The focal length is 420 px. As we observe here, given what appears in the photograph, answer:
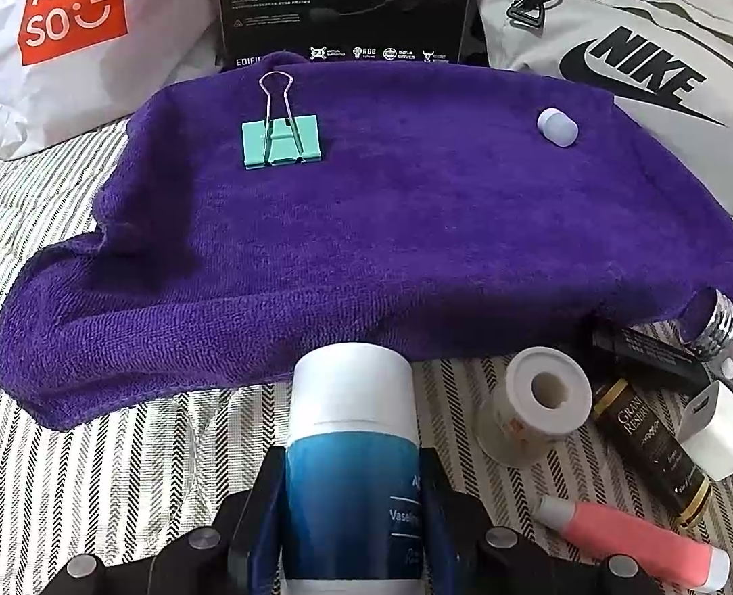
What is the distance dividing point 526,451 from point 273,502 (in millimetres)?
74

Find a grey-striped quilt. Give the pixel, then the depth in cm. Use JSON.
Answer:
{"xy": [19, 494], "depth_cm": 10.0}

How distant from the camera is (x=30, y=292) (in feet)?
0.346

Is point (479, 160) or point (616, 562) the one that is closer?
point (616, 562)

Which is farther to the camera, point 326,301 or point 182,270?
point 182,270

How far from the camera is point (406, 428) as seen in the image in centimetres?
9.9

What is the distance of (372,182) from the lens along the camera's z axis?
208 mm

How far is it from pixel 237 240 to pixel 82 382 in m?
0.094

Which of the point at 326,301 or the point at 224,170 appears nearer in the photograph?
the point at 326,301

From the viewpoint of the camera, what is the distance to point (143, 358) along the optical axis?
0.105 m

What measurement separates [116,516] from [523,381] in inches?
5.29

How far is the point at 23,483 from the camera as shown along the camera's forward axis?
0.337 feet

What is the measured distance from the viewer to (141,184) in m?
0.164

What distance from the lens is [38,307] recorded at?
10.3cm

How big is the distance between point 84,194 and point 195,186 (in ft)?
0.293

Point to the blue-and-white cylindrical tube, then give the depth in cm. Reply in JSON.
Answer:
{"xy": [354, 494], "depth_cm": 8.3}

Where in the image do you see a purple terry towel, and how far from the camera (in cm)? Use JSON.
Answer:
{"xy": [391, 224], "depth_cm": 18.7}

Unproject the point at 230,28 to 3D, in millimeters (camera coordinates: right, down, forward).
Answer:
(-111, -235, 288)

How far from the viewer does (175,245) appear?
17.0cm

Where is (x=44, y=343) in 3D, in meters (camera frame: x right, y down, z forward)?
(-0.096, 0.010, 0.096)
